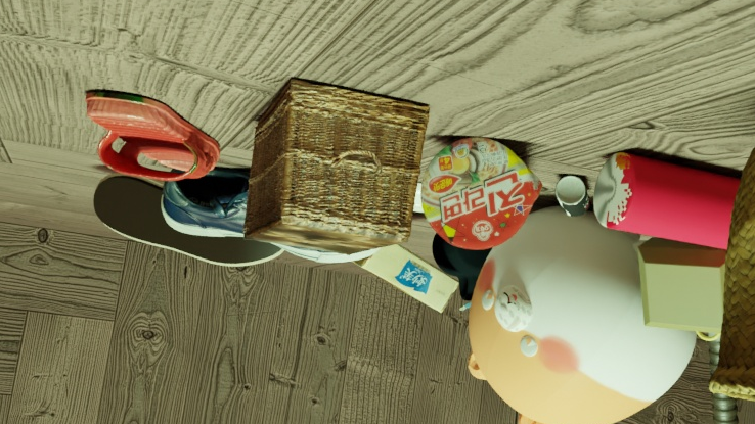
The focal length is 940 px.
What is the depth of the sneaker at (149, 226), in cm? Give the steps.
Edges: (97, 184), (257, 264)
Physical span across the line of sight ≈ 25.5 cm
Apparent span = √((257 - 97)² + (264 - 184)²) = 179 px
Distance from the camera = focal length × physical span / apparent span = 940 × 25.5 / 179 = 133.9 cm
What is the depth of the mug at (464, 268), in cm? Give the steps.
Edges: (485, 249), (465, 302)
Physical span across the line of sight ≈ 8.2 cm
Apparent span = √((485 - 465)² + (302 - 249)²) = 57 px
Distance from the camera = focal length × physical span / apparent span = 940 × 8.2 / 57 = 135.2 cm
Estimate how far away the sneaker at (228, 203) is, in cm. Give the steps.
Edges: (161, 204), (379, 250)
Physical span across the line of sight ≈ 28.1 cm
Apparent span = √((379 - 161)² + (250 - 204)²) = 223 px
Distance from the camera = focal length × physical span / apparent span = 940 × 28.1 / 223 = 118.4 cm
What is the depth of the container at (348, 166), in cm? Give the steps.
Edges: (252, 151), (418, 178)
Physical span across the line of sight ≈ 14.4 cm
Apparent span = √((418 - 252)² + (178 - 151)²) = 168 px
Distance from the camera = focal length × physical span / apparent span = 940 × 14.4 / 168 = 80.6 cm
